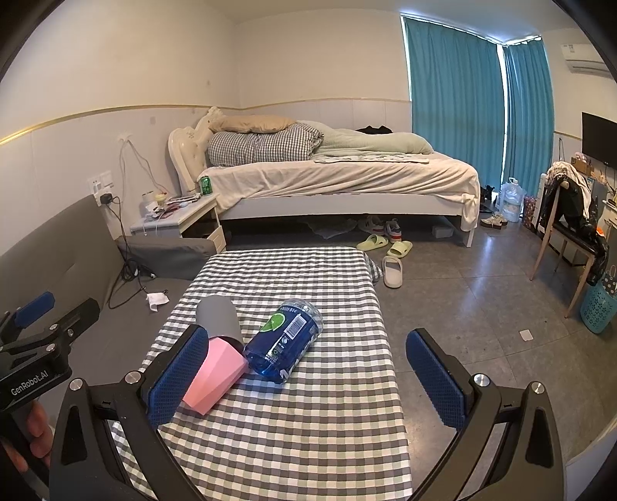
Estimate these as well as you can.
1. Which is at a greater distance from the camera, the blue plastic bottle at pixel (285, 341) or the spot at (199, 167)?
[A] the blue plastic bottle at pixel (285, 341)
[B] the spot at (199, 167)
[B]
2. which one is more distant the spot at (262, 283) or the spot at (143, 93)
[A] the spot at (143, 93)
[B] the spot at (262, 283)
[A]
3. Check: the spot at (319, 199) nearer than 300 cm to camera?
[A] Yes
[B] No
[A]
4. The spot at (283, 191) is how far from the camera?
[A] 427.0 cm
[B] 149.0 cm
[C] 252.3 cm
[B]
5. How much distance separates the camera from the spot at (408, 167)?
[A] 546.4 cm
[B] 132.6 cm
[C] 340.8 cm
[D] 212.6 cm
[B]
